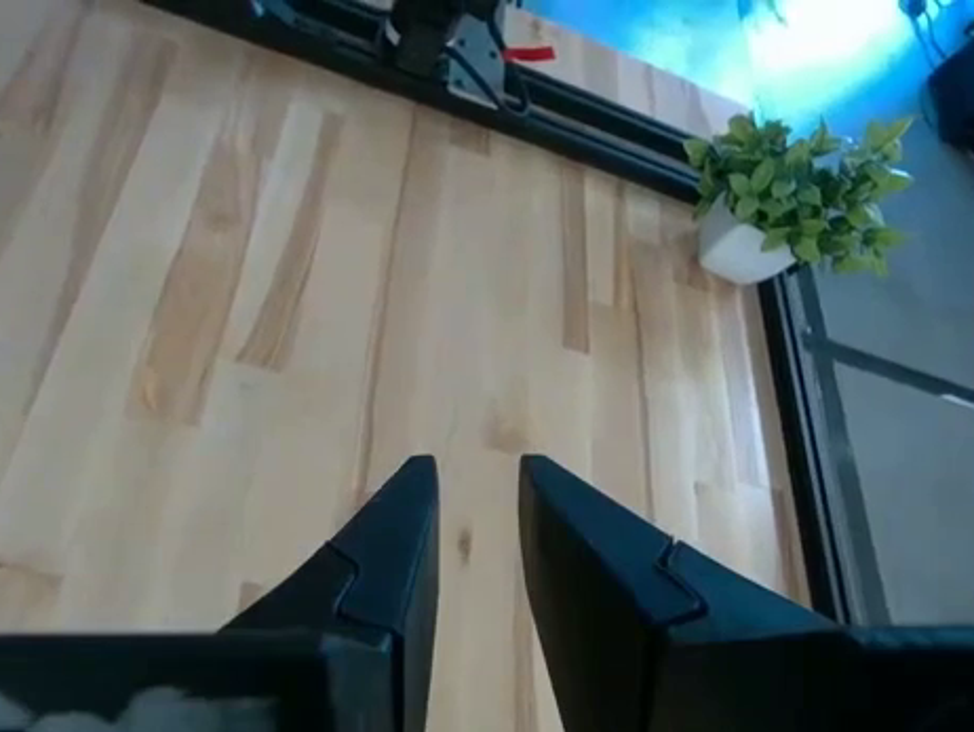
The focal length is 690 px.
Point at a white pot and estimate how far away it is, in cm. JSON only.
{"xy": [734, 256], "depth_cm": 59.3}
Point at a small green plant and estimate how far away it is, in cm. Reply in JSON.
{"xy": [800, 188], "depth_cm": 51.3}
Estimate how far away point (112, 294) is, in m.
0.414
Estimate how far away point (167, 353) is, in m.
0.410
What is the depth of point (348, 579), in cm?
6.7
